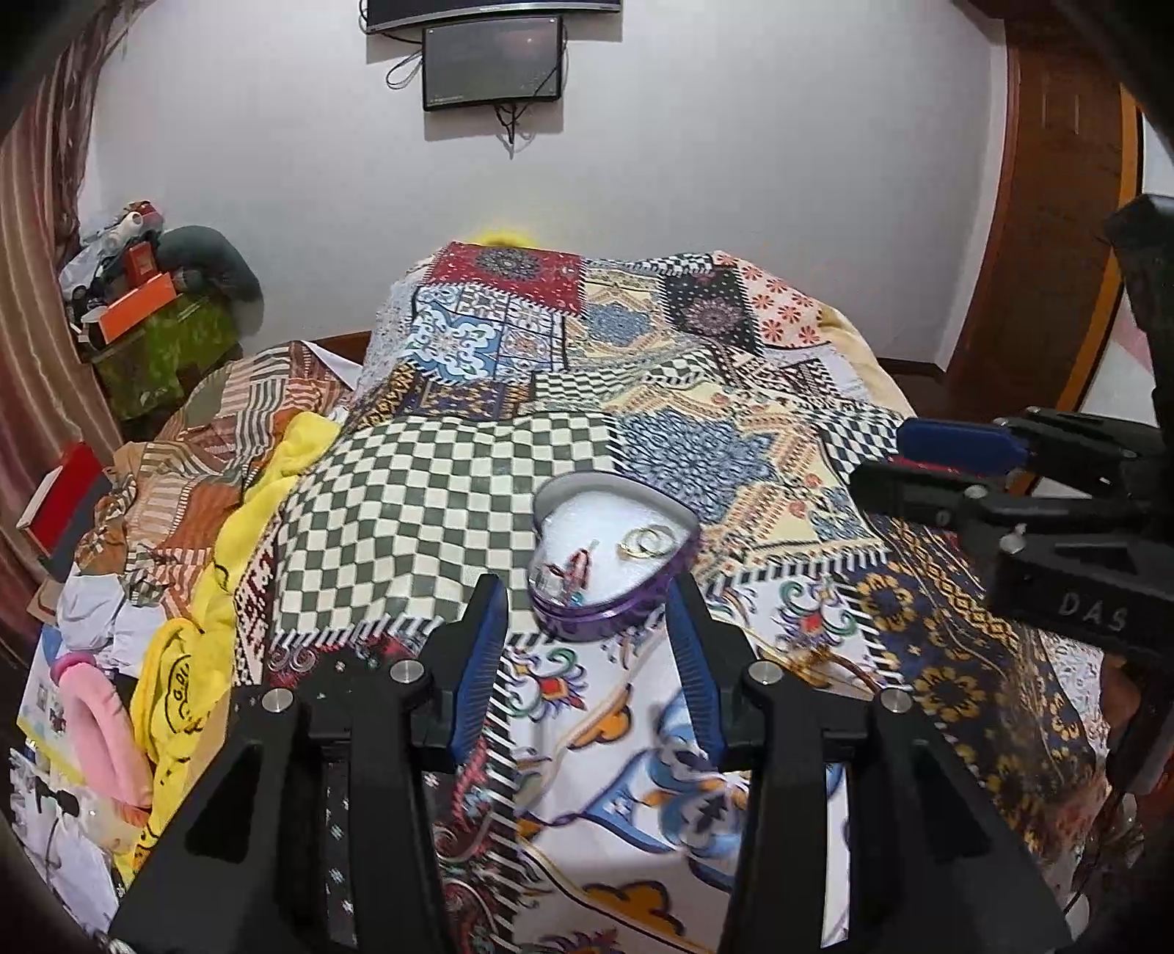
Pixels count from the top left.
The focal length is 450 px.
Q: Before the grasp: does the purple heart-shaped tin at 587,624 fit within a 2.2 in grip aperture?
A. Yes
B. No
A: B
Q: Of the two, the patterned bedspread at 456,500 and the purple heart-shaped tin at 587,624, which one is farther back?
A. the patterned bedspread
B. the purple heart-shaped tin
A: A
